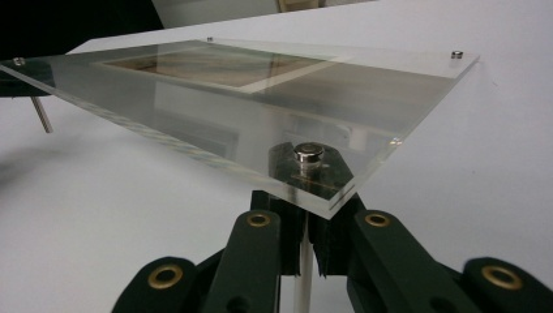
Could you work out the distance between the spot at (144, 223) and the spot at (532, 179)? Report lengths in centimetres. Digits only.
23.0

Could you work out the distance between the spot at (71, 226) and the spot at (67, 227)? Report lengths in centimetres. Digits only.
0.3

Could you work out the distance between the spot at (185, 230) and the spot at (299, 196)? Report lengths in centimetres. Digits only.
12.8

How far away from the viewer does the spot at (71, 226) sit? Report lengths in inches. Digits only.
8.1

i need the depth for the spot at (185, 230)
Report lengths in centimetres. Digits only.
17.8

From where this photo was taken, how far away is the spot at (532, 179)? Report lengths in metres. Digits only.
0.147

